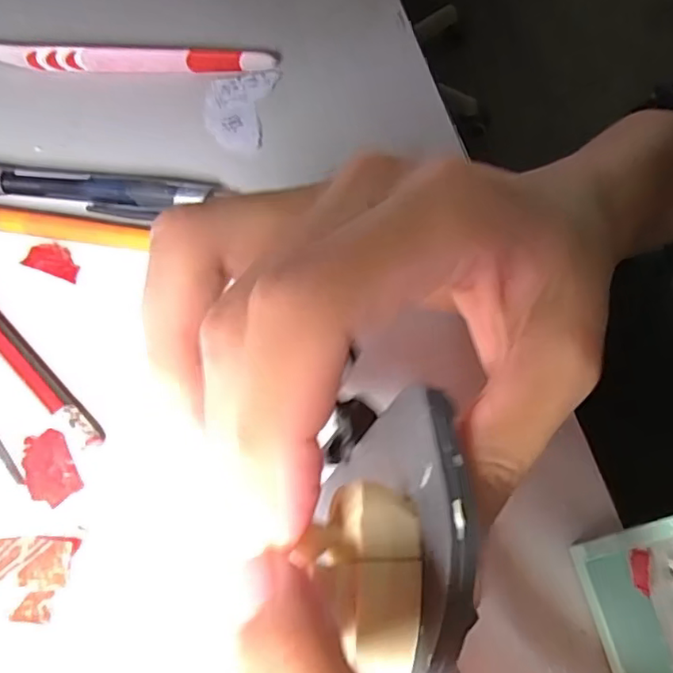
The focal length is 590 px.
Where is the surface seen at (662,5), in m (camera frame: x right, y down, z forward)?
(0.876, -0.893, 1.435)

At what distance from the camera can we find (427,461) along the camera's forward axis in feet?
0.406

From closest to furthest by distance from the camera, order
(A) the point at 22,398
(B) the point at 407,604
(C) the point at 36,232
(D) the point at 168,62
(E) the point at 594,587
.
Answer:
1. (B) the point at 407,604
2. (E) the point at 594,587
3. (A) the point at 22,398
4. (C) the point at 36,232
5. (D) the point at 168,62

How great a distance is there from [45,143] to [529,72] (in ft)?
4.805

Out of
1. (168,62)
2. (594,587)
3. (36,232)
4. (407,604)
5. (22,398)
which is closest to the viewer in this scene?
(407,604)

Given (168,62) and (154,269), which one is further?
(168,62)

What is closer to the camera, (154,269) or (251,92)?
(154,269)

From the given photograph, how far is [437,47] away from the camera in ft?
4.575

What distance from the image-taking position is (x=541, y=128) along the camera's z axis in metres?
1.508

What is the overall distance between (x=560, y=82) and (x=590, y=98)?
102 millimetres

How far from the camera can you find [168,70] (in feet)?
0.885

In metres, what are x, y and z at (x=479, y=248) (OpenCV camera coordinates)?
(0.030, -0.018, 0.115)

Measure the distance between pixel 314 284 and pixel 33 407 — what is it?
0.505ft

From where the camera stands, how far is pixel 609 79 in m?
1.465

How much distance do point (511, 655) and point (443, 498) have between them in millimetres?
86

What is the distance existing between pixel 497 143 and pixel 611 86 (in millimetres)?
351

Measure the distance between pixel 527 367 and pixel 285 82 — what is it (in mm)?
192

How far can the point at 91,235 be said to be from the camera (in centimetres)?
23.7

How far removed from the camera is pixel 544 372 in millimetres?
133

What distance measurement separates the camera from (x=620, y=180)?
0.629 feet

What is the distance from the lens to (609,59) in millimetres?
1454

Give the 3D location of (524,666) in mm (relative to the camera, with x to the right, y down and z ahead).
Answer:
(56, 96, 168)

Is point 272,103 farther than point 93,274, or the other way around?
point 272,103
